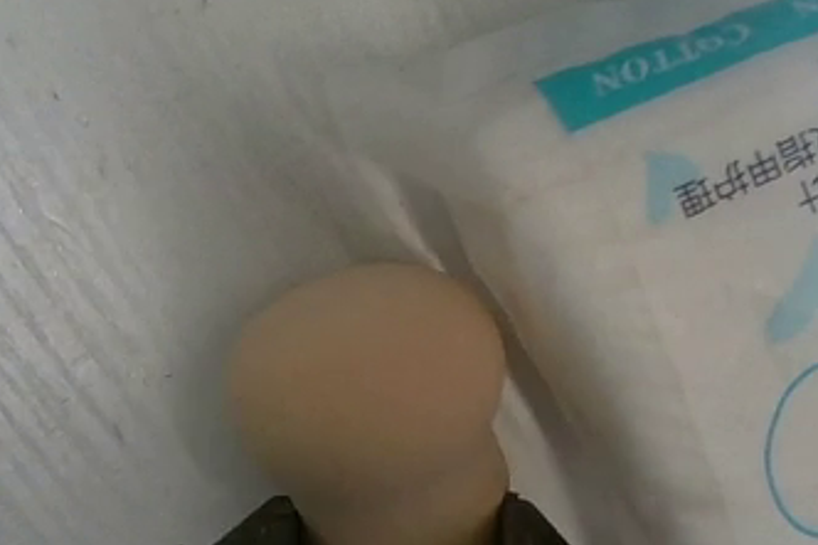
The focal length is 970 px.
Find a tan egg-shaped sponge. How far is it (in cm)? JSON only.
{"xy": [370, 435], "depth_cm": 12.0}
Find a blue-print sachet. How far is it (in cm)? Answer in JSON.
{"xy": [809, 299], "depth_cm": 11.4}
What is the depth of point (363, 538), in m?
0.13
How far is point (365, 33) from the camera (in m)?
0.14
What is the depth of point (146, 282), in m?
0.14
